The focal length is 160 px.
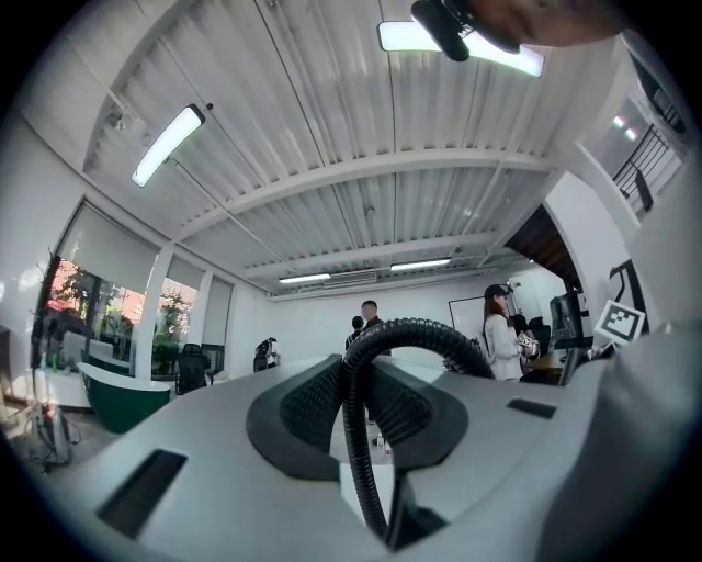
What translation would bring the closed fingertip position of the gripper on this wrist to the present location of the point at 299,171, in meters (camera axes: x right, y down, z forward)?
(-0.533, -1.167, 1.428)

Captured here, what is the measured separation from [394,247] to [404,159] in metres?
1.712

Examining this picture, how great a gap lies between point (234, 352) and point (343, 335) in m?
2.564

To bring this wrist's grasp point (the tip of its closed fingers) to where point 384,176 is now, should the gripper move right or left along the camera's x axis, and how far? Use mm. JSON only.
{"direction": "right", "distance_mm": 383}

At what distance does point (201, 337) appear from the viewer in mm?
2361

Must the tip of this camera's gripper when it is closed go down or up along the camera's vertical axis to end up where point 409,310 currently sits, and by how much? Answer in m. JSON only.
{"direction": "down", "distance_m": 0.758}

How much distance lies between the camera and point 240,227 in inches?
87.76

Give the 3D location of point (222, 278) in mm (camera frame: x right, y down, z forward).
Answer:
(-2777, 35, 3075)

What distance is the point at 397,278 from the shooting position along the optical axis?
4.256 metres

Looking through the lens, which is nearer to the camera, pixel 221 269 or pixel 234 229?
pixel 234 229

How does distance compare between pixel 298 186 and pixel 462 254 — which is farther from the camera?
pixel 462 254

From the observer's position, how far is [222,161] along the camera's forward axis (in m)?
1.243

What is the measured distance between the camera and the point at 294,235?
8.402ft

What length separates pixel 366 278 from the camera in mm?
3769

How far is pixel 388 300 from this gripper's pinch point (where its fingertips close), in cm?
405.5

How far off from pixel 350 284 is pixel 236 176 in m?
3.096

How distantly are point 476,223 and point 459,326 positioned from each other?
1.791 metres

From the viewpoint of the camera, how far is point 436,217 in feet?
7.576

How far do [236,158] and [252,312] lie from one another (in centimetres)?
355.3

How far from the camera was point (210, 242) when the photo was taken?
239.9 centimetres

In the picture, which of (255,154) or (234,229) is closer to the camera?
(255,154)

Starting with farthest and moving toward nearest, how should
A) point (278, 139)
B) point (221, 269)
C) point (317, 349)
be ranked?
point (317, 349), point (221, 269), point (278, 139)

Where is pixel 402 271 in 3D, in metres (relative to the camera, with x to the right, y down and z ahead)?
(1.356, -0.130, 4.148)

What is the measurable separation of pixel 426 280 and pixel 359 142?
3.264 meters

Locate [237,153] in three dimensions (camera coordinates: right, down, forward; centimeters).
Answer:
(-110.0, -121.5, 120.4)

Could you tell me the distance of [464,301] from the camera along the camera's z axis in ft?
7.809

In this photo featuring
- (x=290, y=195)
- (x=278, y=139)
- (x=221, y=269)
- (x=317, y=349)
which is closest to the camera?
(x=278, y=139)
